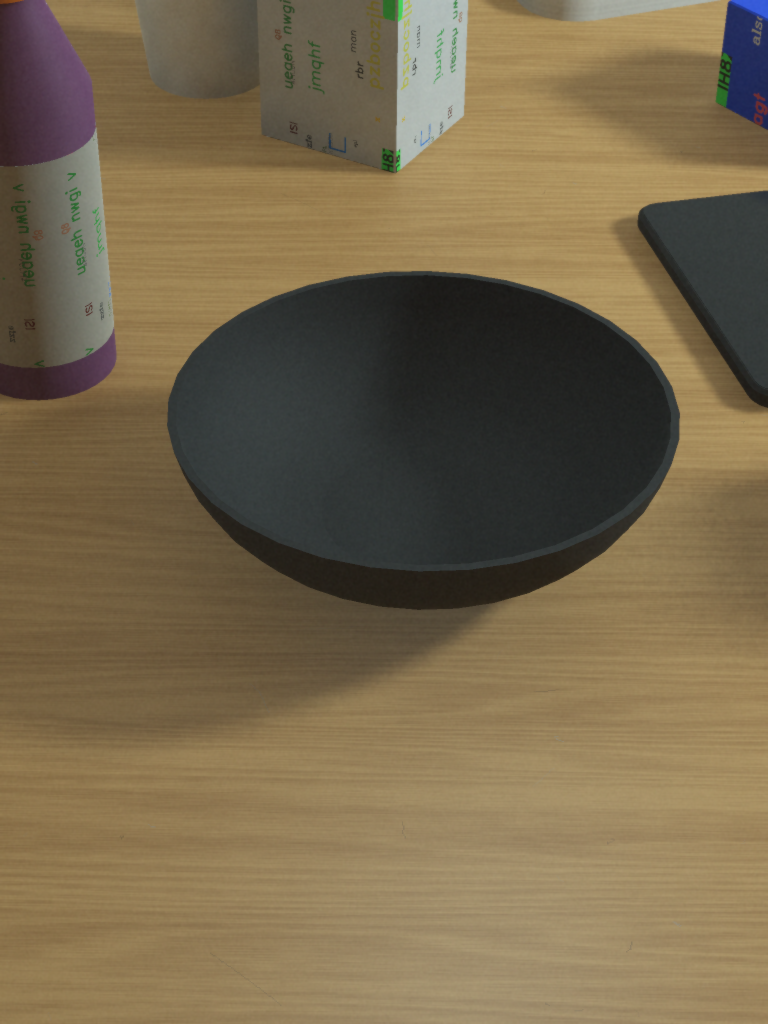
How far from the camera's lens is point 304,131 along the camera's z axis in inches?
35.76

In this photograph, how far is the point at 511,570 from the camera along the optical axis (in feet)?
1.999

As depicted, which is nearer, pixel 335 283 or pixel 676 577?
pixel 676 577

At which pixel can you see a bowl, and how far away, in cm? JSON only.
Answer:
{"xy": [423, 436], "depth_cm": 73.2}

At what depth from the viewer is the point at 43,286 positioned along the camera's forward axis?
2.380ft

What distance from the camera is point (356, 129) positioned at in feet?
2.927

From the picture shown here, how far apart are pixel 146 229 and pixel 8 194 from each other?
0.158 m

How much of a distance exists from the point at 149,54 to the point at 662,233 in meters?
0.275

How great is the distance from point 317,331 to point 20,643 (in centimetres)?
16.7

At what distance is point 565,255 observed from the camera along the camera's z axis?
84.2 centimetres

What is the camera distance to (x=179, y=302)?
810 millimetres

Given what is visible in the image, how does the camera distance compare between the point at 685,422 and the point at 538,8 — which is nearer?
the point at 685,422

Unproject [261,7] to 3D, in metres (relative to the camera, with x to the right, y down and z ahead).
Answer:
(-0.054, -0.224, 0.882)

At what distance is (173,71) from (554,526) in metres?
0.369

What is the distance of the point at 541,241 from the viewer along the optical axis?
851mm

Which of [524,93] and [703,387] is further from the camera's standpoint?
[524,93]

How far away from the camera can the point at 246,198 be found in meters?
0.877

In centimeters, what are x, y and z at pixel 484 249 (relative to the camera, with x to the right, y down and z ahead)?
(4.3, -11.2, 84.5)
